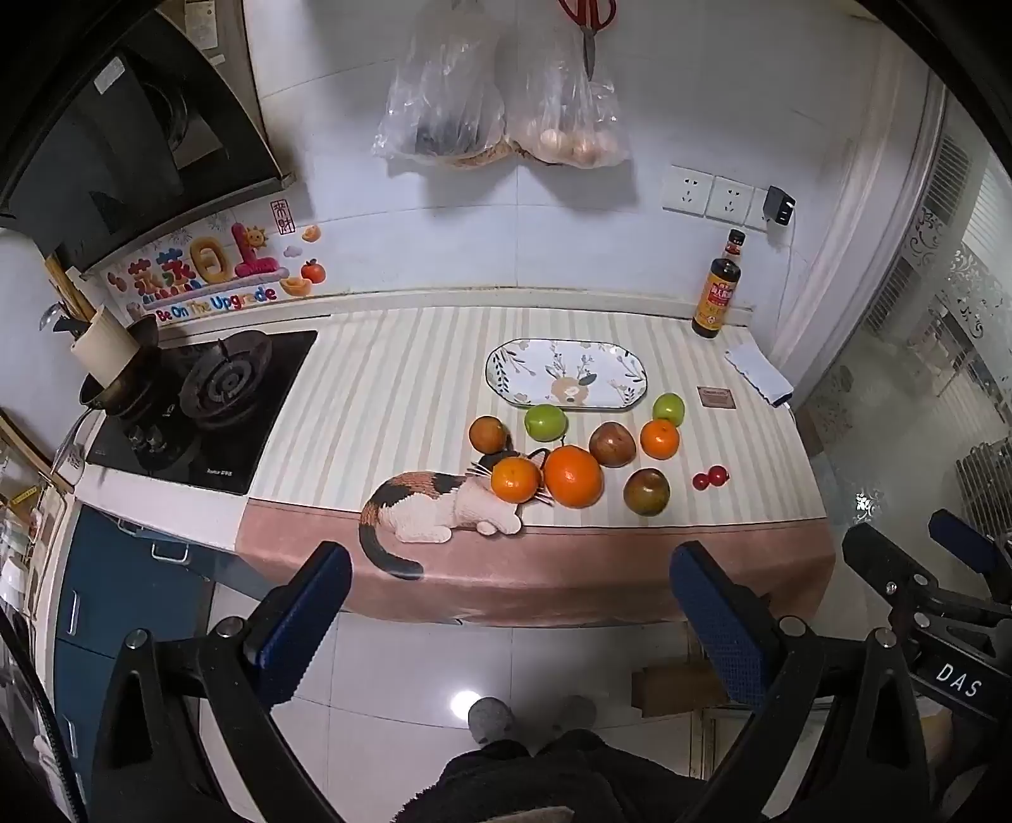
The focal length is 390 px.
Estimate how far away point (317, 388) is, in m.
0.659
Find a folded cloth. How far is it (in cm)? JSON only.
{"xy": [759, 374], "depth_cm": 66.0}
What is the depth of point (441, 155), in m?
0.440
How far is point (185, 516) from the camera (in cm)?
49.9
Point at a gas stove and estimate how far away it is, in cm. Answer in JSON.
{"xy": [209, 405], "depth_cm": 61.4}
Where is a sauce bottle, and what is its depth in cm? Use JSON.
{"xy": [717, 292], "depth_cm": 64.4}
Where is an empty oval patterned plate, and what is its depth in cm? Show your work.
Pixel: (626, 370)
Endpoints: (484, 371), (647, 378)
Size in the image = sqrt((647 - 484)^2 + (378 - 371)^2) = 163 px
Actual size: about 27.9 cm
Distance from the camera = focal length * actual size / size in the image = 390 * 27.9 / 163 = 66.8 cm
